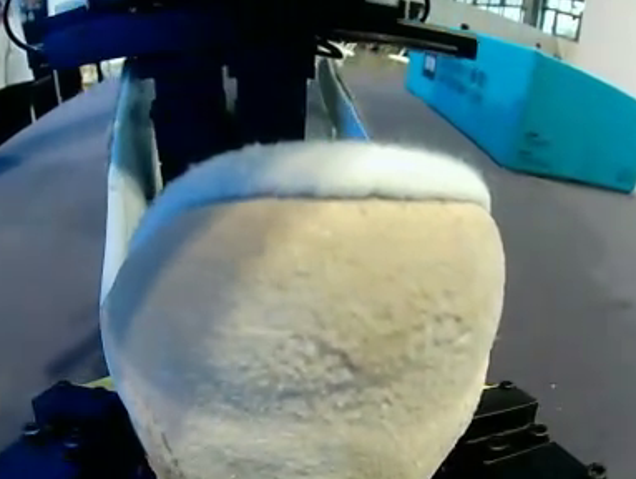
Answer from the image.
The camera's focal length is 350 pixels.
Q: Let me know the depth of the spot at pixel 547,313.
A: 17.9 centimetres.
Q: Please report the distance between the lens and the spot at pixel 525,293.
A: 19.2 centimetres.
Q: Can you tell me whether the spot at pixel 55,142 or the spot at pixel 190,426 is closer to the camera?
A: The spot at pixel 190,426.
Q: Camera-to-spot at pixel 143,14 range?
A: 6.6 centimetres.
